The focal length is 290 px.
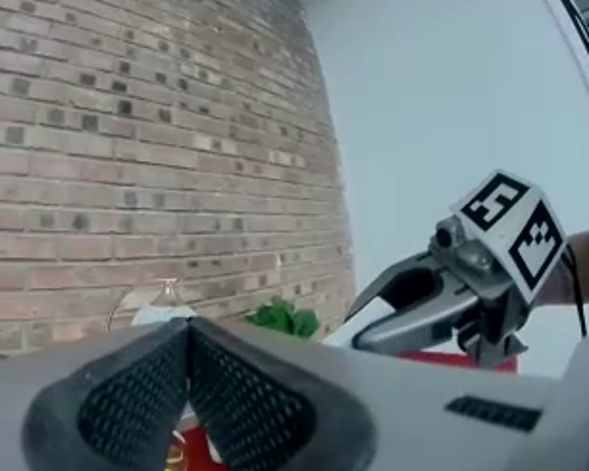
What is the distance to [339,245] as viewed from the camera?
133.8 centimetres

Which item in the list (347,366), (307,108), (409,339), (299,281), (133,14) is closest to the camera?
(347,366)

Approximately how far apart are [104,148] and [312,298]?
0.889 m

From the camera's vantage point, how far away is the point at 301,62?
129.0 cm

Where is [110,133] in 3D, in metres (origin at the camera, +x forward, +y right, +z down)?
(0.551, -0.417, -0.233)

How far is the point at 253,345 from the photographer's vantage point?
94mm

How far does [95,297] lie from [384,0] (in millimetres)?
1716

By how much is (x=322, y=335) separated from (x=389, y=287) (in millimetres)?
938

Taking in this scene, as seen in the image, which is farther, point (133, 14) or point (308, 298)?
point (308, 298)

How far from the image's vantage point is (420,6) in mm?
1143

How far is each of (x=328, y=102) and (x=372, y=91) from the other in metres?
0.228

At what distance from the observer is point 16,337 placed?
1.265ft

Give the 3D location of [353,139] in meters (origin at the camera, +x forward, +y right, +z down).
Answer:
(1.406, 0.297, -0.446)

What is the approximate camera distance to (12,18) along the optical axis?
327mm

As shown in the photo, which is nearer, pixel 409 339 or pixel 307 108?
pixel 409 339

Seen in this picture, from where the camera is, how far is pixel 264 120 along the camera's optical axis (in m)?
1.009

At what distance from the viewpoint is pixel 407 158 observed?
127.6 cm

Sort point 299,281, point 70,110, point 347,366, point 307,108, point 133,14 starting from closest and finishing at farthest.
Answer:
point 347,366 → point 70,110 → point 133,14 → point 299,281 → point 307,108

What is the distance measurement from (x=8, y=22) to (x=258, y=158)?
844 millimetres

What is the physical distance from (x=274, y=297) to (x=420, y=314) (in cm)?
75.1

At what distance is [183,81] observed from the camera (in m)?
0.732

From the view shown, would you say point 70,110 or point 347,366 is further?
point 70,110

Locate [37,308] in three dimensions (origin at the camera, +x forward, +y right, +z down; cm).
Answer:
(42.2, -47.4, 17.3)
